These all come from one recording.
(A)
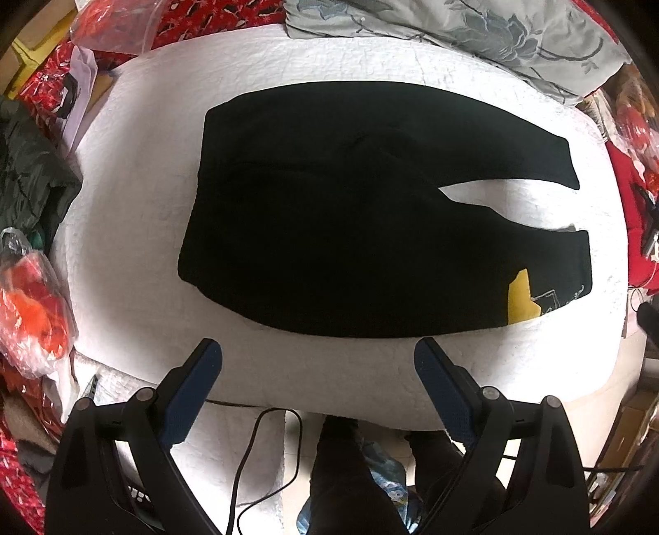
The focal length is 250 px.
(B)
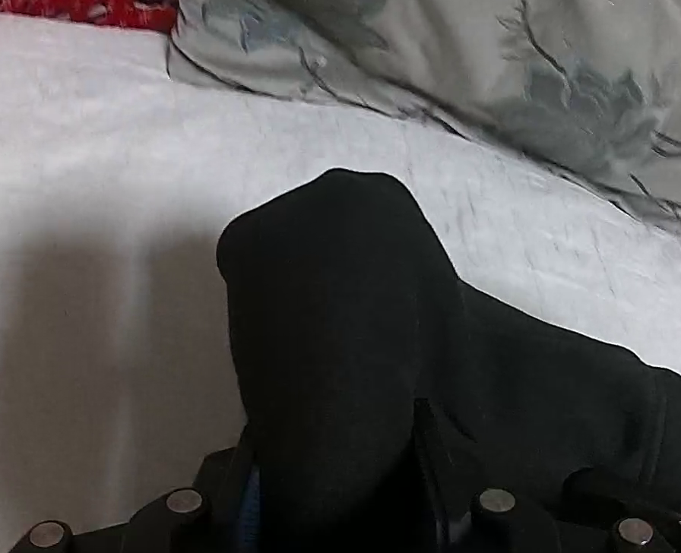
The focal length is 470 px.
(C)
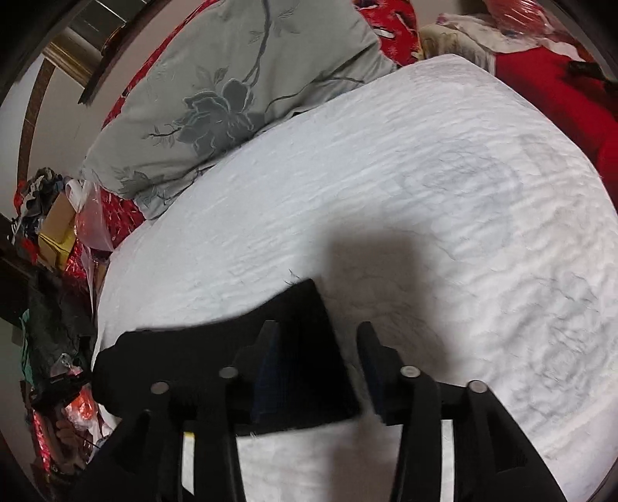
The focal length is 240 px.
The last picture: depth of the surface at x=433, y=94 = 0.195 m.
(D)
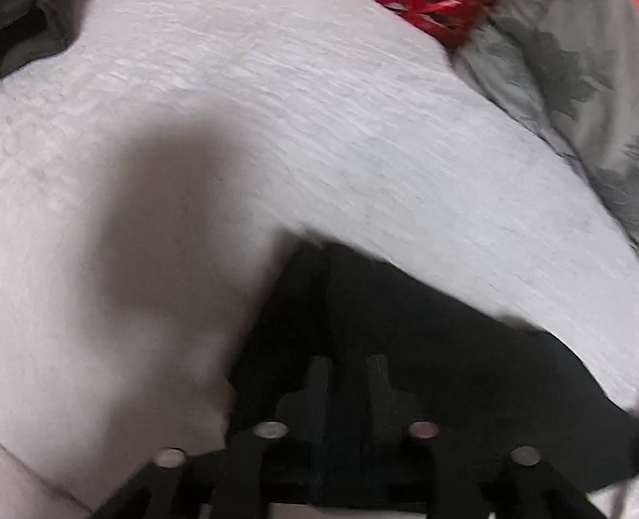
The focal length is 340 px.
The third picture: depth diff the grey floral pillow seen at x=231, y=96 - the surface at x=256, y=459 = 0.130 m.
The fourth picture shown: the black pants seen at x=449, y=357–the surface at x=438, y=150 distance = 0.179 m.
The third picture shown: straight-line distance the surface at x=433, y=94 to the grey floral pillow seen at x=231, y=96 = 0.278 m.
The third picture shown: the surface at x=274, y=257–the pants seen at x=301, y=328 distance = 0.073 m.
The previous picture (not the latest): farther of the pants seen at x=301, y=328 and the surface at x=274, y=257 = The surface at x=274, y=257.
